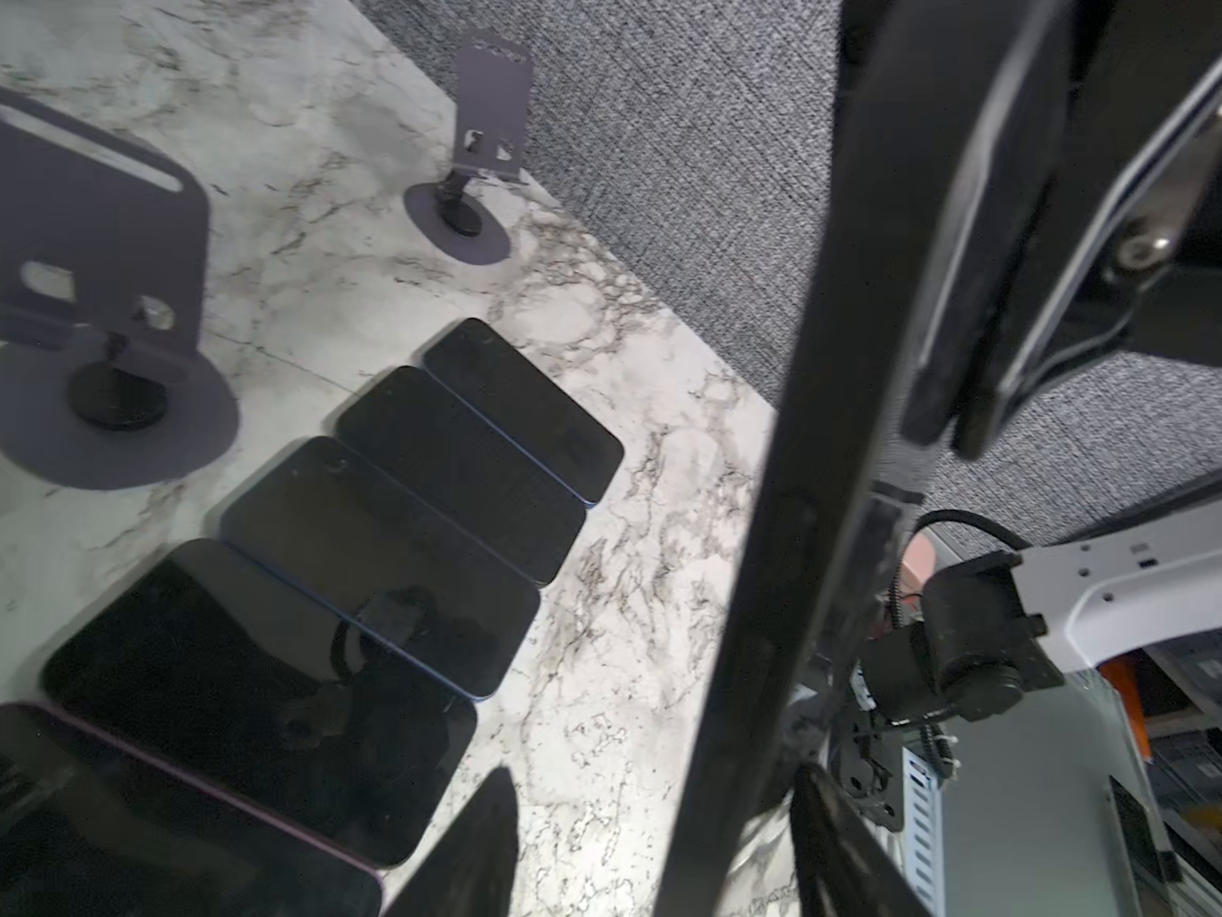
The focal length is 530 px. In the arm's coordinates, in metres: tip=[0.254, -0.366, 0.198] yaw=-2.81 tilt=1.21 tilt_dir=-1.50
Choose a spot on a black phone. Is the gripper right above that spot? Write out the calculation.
Black phone: pixel (212, 668)
Spot straight below the gripper: (393, 882)
Gap right in the image ≈ -0.087 m
Gap up in the image ≈ 0.063 m
Image right, in the arm's axes = (cos(yaw), sin(yaw)) = (cos(-2.81), sin(-2.81)) = (-0.946, -0.326)
Image up, in the arm's axes = (-sin(yaw), cos(yaw)) = (0.326, -0.946)
Move = gap right × image right + gap up × image up = -0.087 × (-0.946, -0.326) + 0.063 × (0.326, -0.946) = (0.103, -0.031) m
Target = tip + move = (0.254, -0.366) + (0.103, -0.031) = (0.357, -0.397) m
Length of the move = √(0.103² + (-0.031)²) = 0.108 m
Lined up (within 0.02 m)? 0.108 ≥ 0.02, so no
